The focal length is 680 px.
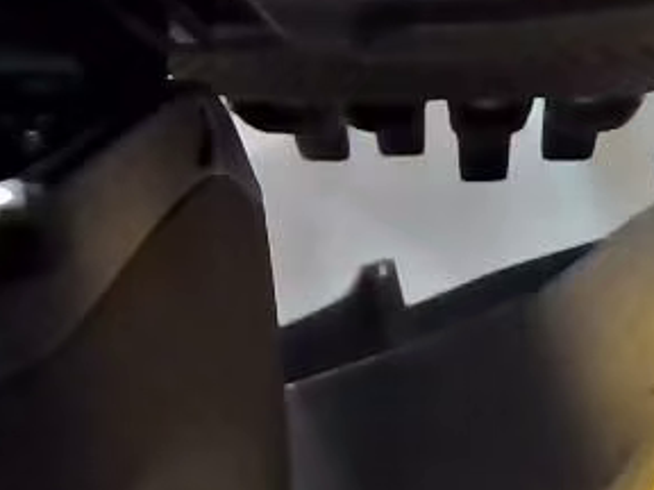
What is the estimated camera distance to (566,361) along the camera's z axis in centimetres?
11.8

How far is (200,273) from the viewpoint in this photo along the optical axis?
0.062 meters

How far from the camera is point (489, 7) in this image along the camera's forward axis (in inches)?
2.29

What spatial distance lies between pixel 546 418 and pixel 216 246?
0.239 feet

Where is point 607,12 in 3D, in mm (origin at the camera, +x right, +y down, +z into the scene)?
(25, -21, 58)

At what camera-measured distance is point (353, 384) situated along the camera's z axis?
0.108 meters

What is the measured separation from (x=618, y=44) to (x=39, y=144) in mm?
53

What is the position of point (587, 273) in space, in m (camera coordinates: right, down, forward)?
(0.052, 0.006, 0.135)

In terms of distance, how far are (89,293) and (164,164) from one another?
1.3cm

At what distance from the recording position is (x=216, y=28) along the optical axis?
6.5 cm

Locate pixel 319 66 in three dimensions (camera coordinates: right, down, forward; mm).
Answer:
(-1, -18, 69)

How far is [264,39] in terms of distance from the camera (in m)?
0.066

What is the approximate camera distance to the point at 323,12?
0.061 m

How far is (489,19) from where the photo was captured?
0.060 metres

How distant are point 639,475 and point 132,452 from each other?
9.3 cm

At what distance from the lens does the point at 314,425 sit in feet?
0.350

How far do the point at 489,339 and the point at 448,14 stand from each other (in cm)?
6.7
